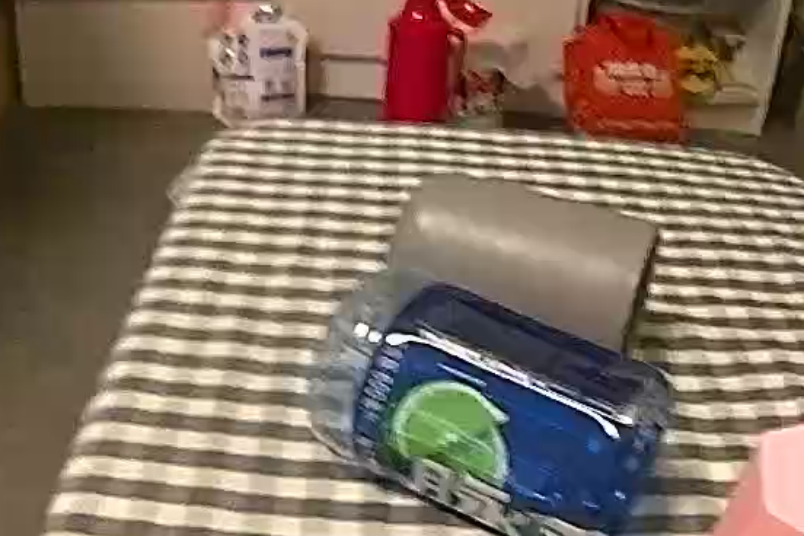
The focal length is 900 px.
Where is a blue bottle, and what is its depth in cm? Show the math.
Position in the image: (456, 396)
Opposite edges: (324, 340), (644, 482)
Size in the image = sqrt((644 - 324)^2 + (482 - 340)^2) = 350 px
True size ≈ 11.1 cm
Depth = focal length * true size / size in the image = 900 * 11.1 / 350 = 28.5 cm
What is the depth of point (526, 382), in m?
0.27
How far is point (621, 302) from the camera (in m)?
0.34
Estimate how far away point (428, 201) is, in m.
0.36
